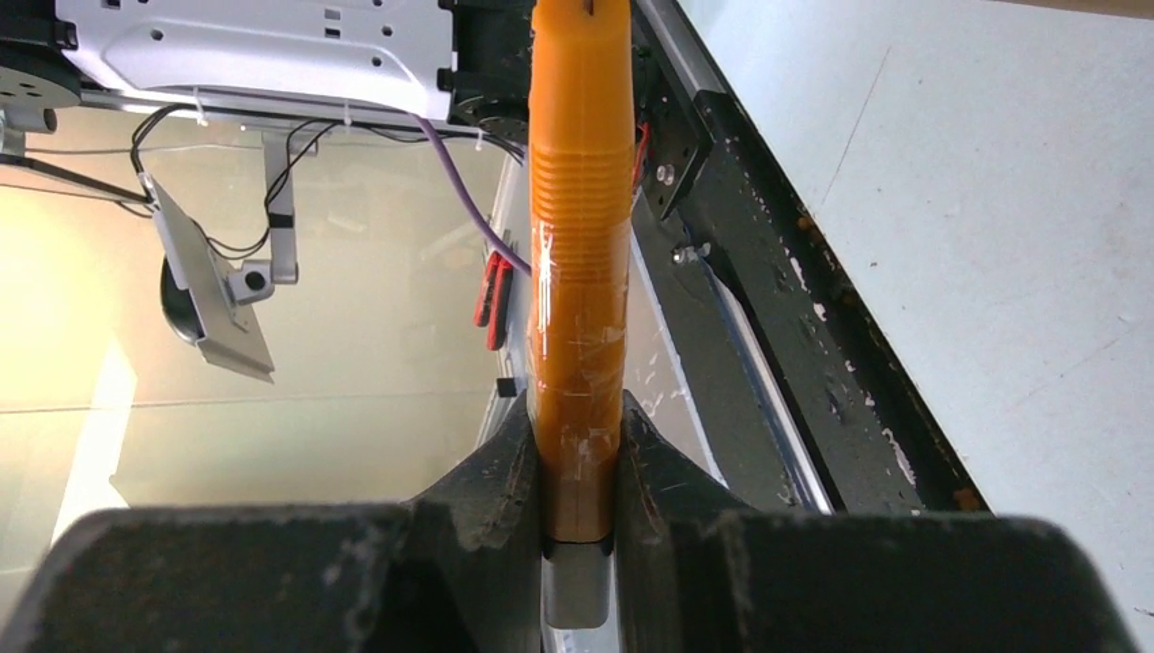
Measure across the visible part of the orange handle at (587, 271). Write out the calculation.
True size ≈ 1.5 cm
Endpoints: (534, 271), (627, 271)
Apparent size = 627 − 534 = 93 px
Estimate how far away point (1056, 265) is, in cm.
18.1
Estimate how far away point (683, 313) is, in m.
0.382
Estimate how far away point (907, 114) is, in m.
0.230
